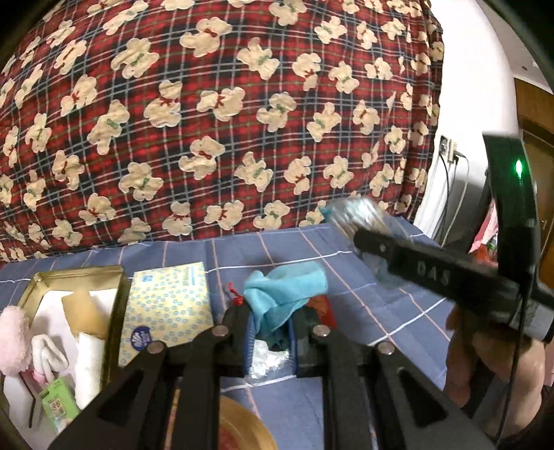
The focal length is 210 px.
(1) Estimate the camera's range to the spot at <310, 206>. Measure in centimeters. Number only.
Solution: 45.2
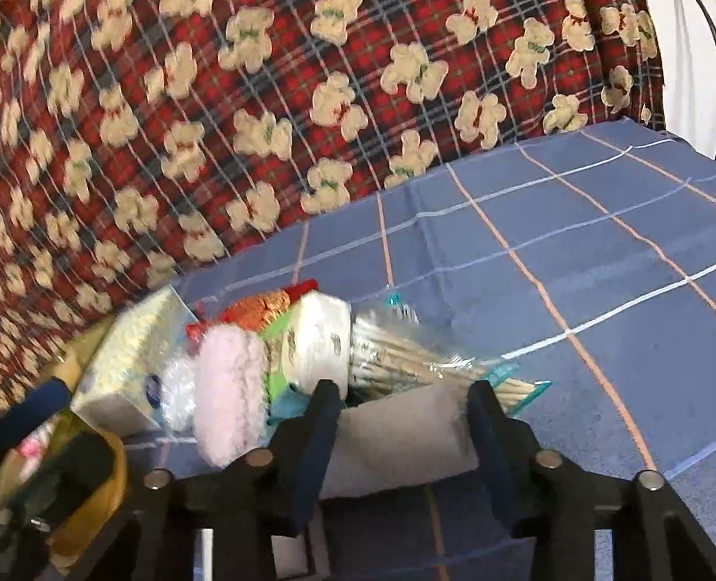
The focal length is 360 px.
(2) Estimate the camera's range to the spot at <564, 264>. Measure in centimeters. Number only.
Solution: 20.2
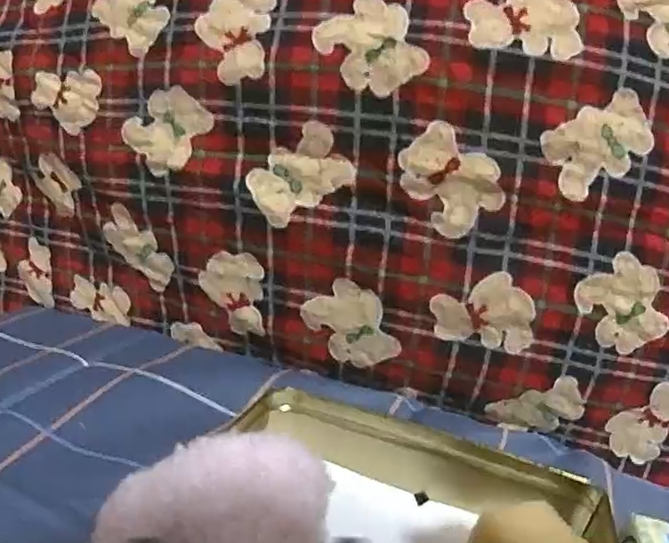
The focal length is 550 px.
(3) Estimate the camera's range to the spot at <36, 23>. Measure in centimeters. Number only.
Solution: 40.0
